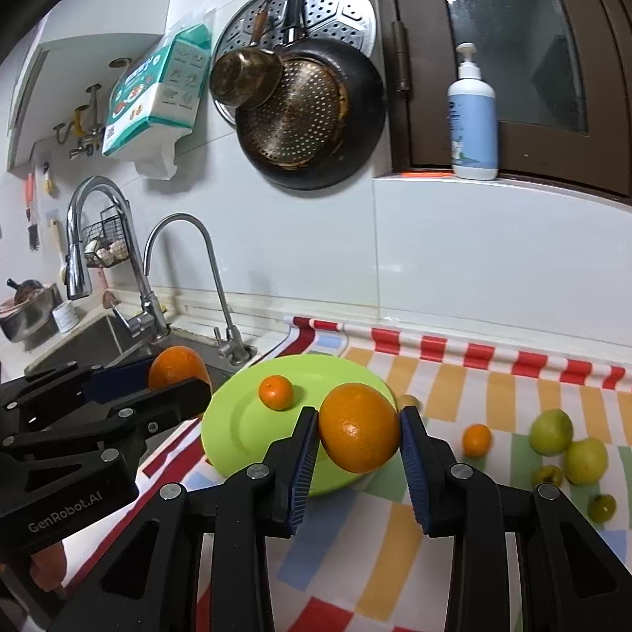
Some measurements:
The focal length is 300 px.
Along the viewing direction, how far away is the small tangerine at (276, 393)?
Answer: approximately 0.331 m
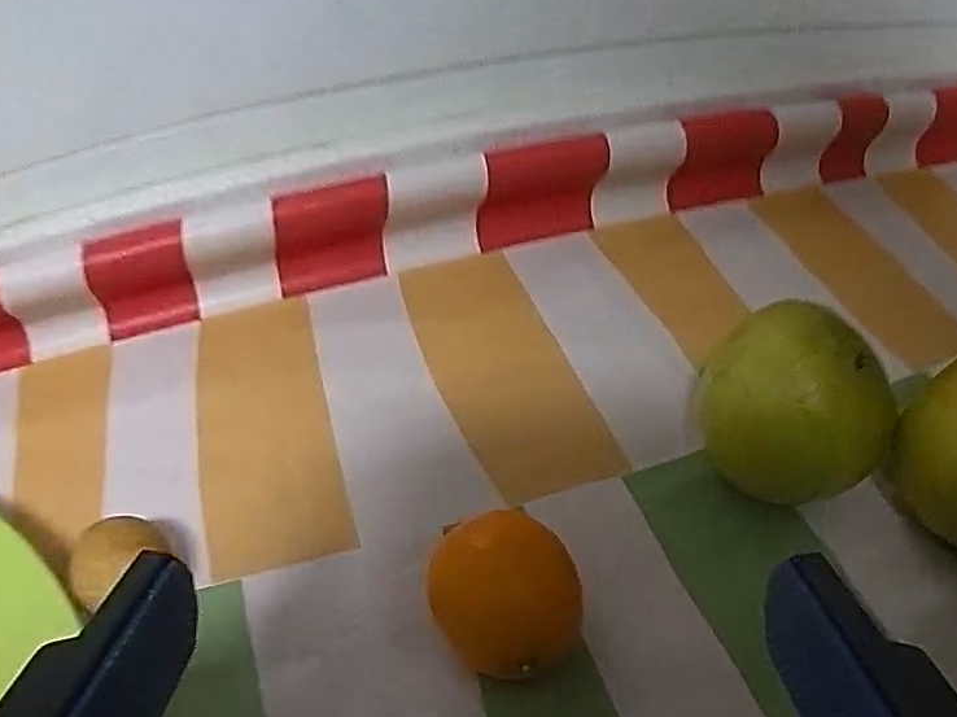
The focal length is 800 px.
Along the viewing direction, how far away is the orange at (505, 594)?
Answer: approximately 0.152 m
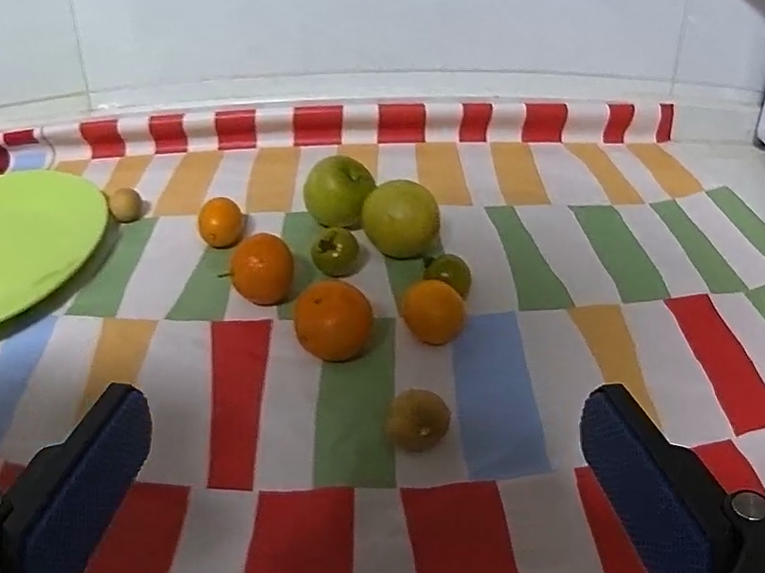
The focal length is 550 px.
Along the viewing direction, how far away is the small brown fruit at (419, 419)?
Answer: approximately 0.231 m
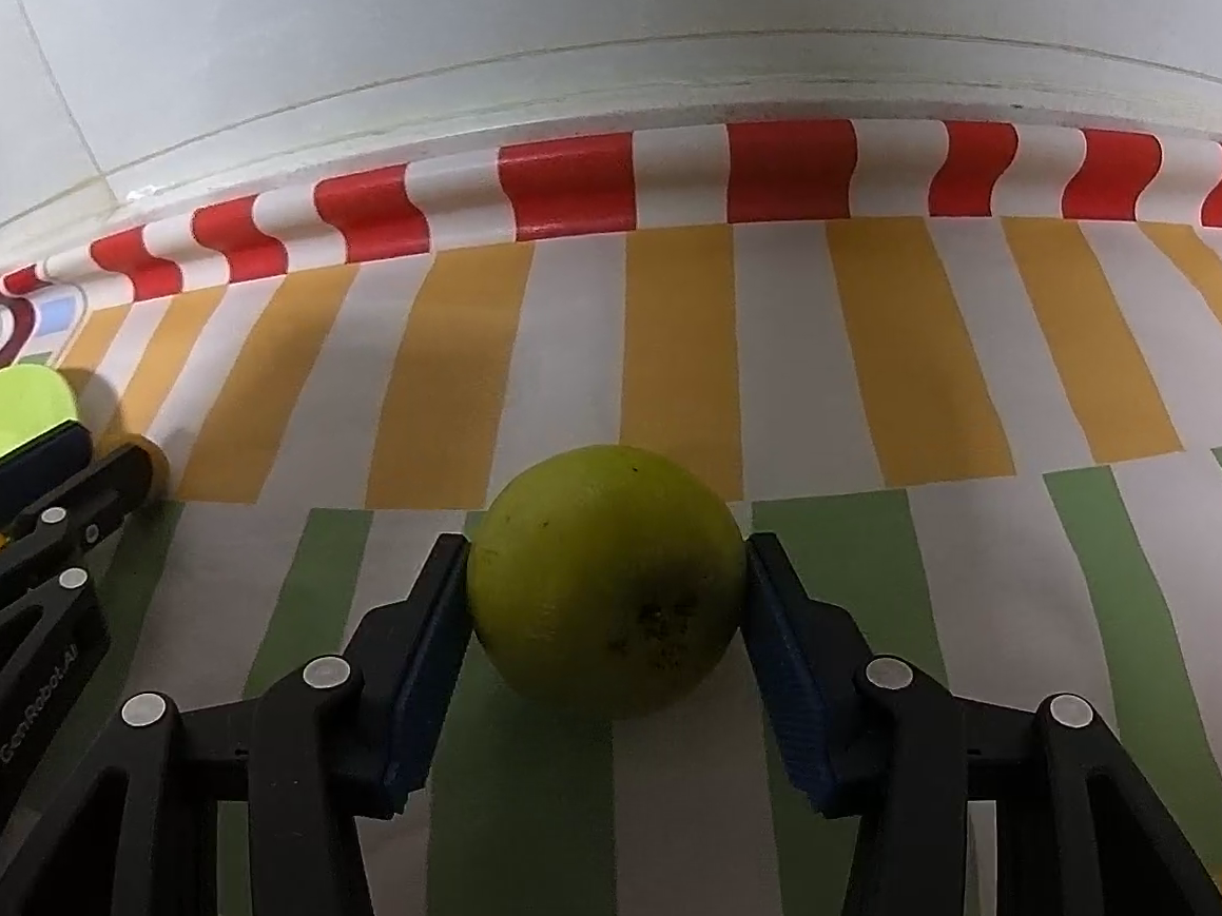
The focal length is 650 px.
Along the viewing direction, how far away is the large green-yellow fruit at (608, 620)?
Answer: approximately 0.093 m
